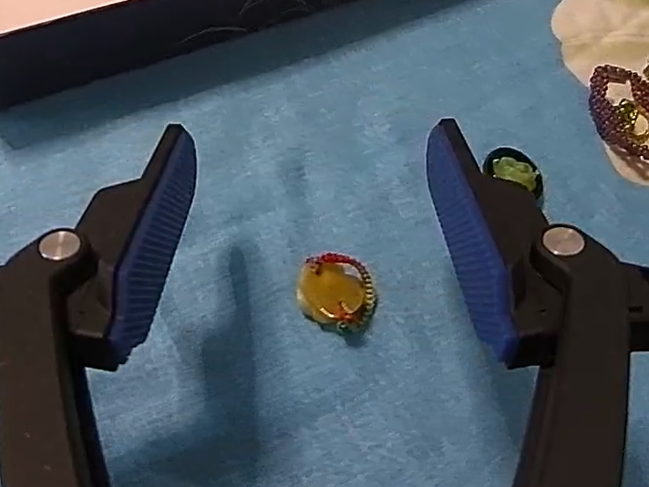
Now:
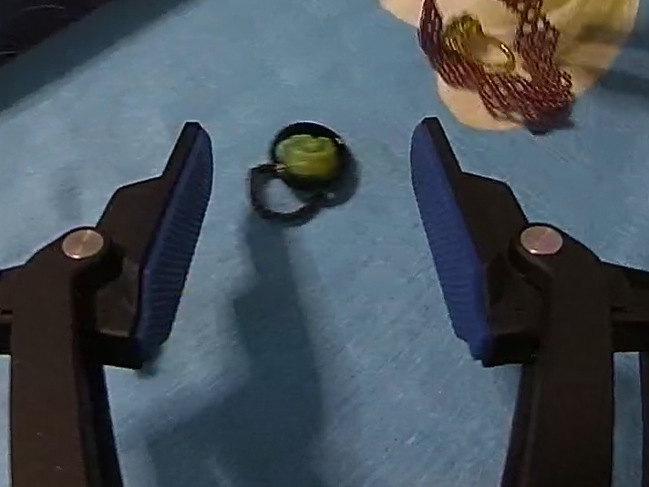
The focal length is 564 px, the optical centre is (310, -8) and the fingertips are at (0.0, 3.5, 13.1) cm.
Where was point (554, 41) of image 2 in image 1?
out of view
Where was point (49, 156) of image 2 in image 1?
[279, 135]
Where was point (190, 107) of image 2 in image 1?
[416, 116]
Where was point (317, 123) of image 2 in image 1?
[520, 150]
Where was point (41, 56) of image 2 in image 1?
[271, 40]
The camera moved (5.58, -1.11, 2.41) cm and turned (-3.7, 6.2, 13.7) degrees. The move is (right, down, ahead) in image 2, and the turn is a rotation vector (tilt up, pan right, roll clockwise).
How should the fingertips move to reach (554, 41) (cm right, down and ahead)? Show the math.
Match in image 1: out of view, so can't triangulate
Depth by eye: about 18.1 cm
Right of the camera: about 8.4 cm
Down from the camera: about 1.7 cm
Offset = (right, down, depth) - fingertips = (8.4, 1.7, 18.1) - (0.0, 3.5, 13.1) = (8.4, -1.8, 5.0) cm
Is that point where the fingertips would close? no
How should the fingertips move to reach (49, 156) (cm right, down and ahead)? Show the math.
Match in image 1: (279, 135)
Lens distortion: too large to triangulate
Depth by eye: about 14.2 cm
Right of the camera: about -7.4 cm
Down from the camera: about 4.6 cm
Offset = (right, down, depth) - fingertips = (-7.4, 4.6, 14.2) - (0.0, 3.5, 13.1) = (-7.4, 1.1, 1.1) cm
Is that point where the fingertips would close? no
